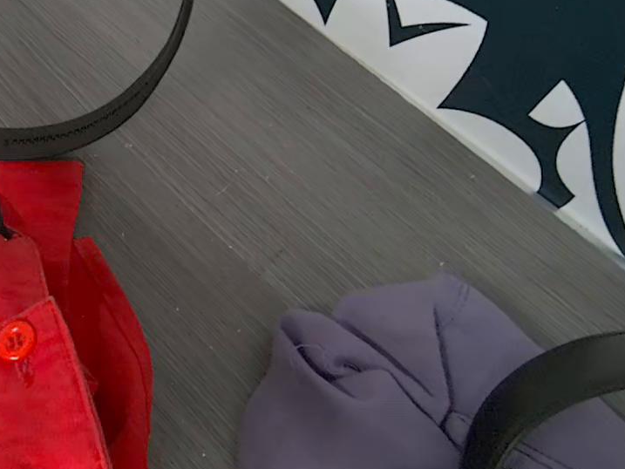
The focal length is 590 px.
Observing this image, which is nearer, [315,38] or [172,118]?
[172,118]

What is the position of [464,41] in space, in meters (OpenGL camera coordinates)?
(0.109, 0.143, -0.534)

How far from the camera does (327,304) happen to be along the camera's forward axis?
44.5 centimetres

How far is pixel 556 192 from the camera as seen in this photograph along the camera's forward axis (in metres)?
0.559

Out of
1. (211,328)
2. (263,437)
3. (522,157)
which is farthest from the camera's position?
(522,157)

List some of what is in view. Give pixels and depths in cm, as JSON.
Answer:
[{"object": "red button", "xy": [16, 342], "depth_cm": 18.8}]

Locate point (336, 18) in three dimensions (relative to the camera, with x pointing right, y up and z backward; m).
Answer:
(0.016, 0.185, -0.579)

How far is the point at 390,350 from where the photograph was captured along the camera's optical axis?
38.2 centimetres

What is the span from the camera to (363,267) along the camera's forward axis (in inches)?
18.45

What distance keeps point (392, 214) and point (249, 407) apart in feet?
0.627

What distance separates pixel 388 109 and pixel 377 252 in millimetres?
133

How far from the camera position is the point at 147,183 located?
1.464 ft

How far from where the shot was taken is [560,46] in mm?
500

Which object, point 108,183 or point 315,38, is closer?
point 108,183

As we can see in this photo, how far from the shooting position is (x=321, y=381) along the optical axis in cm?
35.4

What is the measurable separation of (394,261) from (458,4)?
19.6 cm

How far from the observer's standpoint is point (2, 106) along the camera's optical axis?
17.25 inches

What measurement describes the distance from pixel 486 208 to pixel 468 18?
0.453 ft
